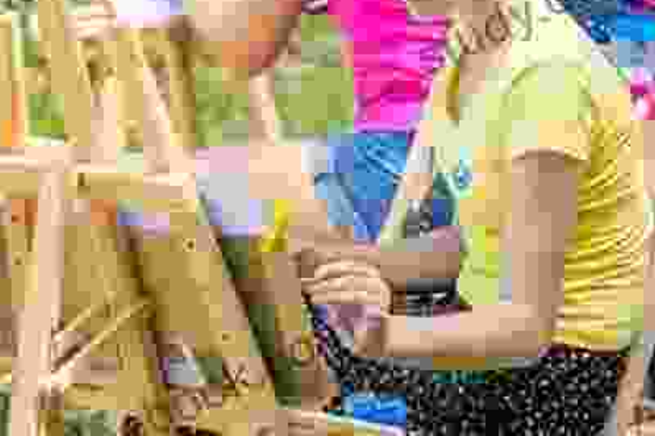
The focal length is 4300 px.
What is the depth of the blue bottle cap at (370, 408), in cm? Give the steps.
Endpoints: (341, 404), (406, 415)
Physical span ≈ 8.4 cm
Span in pixels = √((406 - 341)² + (415 - 404)²) = 66 px
Distance = focal length · physical span / span in pixels = 4300 · 8.4 / 66 = 547.3 cm
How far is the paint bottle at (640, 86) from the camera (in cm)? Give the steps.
Endpoints: (637, 67), (637, 101)
Physical span ≈ 4.9 cm
Span in pixels = 101 - 67 = 34 px
Distance = focal length · physical span / span in pixels = 4300 · 4.9 / 34 = 619.7 cm
